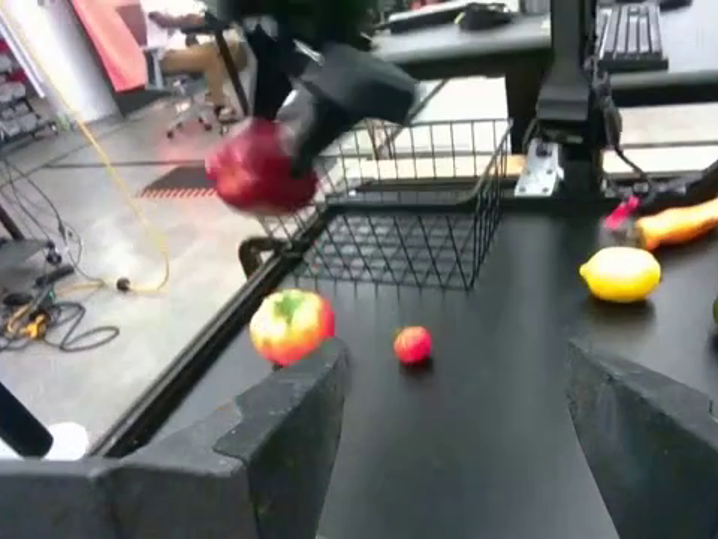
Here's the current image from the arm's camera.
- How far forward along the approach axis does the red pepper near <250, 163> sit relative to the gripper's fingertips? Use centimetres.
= 23.4
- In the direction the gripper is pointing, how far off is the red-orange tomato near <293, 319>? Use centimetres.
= 31.3
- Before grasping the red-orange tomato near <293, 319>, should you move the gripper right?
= no
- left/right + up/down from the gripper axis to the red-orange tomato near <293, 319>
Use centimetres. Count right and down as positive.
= (-12.2, 13.9)
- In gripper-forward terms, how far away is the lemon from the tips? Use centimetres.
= 33.8
